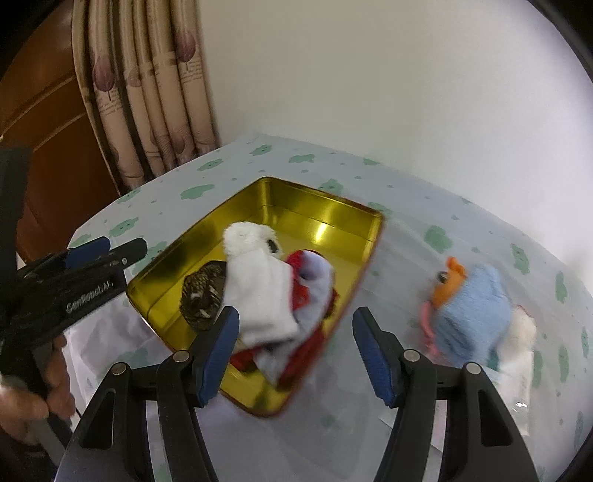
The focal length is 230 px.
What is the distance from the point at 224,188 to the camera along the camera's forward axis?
1.278 feet

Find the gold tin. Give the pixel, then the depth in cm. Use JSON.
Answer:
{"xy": [326, 216], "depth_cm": 29.0}

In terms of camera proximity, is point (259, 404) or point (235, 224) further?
point (235, 224)

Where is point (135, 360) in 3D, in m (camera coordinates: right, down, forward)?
(-0.163, 0.111, 0.171)

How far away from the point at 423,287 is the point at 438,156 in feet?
0.88

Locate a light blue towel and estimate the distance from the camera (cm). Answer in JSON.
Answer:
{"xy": [470, 308], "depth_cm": 12.8}

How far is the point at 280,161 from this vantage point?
45.0 centimetres

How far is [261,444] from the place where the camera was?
0.428 ft

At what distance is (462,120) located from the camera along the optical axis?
0.865 feet

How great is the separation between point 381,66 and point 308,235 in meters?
0.35

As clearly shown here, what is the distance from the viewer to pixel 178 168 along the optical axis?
479 millimetres

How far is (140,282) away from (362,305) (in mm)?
224

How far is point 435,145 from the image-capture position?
0.33 meters

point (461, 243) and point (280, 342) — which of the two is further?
point (461, 243)

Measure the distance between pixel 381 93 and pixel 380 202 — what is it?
0.730ft

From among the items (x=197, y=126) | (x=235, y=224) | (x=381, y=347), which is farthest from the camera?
(x=197, y=126)

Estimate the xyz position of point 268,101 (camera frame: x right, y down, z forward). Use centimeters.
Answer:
(-7.4, -40.6, 52.2)

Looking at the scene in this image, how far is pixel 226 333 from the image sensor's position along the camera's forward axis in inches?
3.65

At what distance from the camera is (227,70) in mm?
527
